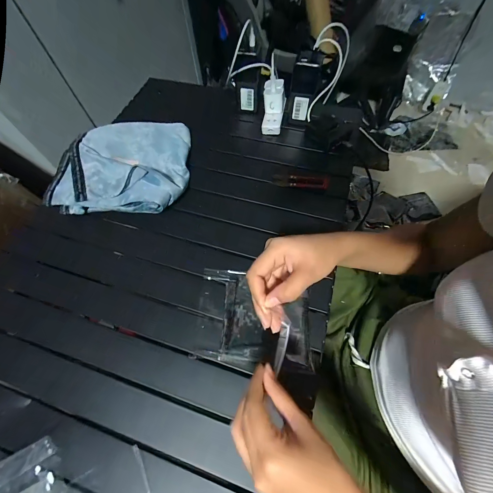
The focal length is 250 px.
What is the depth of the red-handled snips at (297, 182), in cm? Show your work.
Edge pixels: (273, 180), (328, 184)
Real size ≈ 11.3 cm
Size in pixels = √((328 - 273)² + (184 - 180)²) = 55 px
Distance from the camera = focal length · real size / size in pixels = 250 · 11.3 / 55 = 51.4 cm
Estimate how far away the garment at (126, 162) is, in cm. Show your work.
Edge pixels: (53, 177), (189, 175)
Real size ≈ 28.6 cm
Size in pixels = √((189 - 53)² + (177 - 175)²) = 136 px
Distance from the camera = focal length · real size / size in pixels = 250 · 28.6 / 136 = 52.6 cm
